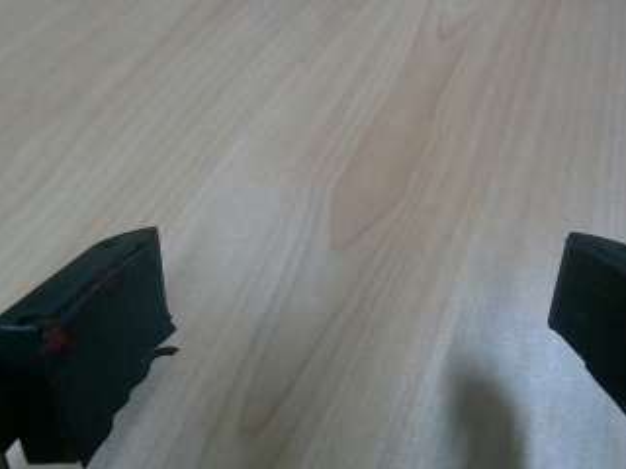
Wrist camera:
- Q: distance between the spot at (x=574, y=434) and the spot at (x=536, y=86), in mm? No need to be exact. Tell me briefly.
- 139 mm or so.
- Please tell me the depth of the spot at (x=607, y=401) as seen from the camera. [mm] No need to be exact. Tell me briefly.
- 105 mm, roughly.
- The spot at (x=574, y=434) — depth, in mm? No need to be exact. Answer in a sentence.
- It's about 101 mm away.
- What distance separates the spot at (x=536, y=86) from the camera, in mm? No need to be exact. Tell me briefly.
- About 178 mm from the camera.
- Can you tell me whether the spot at (x=439, y=341) or the spot at (x=619, y=319) is closer to the camera? Tell me briefly.
- The spot at (x=619, y=319).
- Depth reading at the spot at (x=45, y=36), in mm? No need to be exact. Answer in a sentence.
- The camera is 213 mm from the spot at (x=45, y=36).
- Give me the range from the camera to the spot at (x=486, y=288). [mm] No need to be exact. Answer in a sentence.
- Its depth is about 125 mm.
